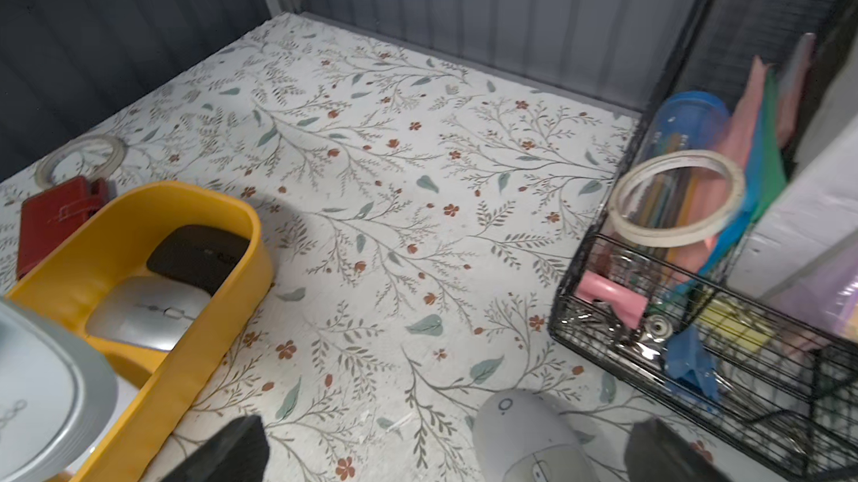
### Which sideways direction, left or right, would not bring the gripper nearer to the grey mouse @ [534, 463] as the camera sees it?
(a) right
(b) left
b

### During a left-to-right gripper sweep in the camera's view, is the grey mouse @ [534, 463] reached before or after the gripper's present spot?
(a) after
(b) before
a

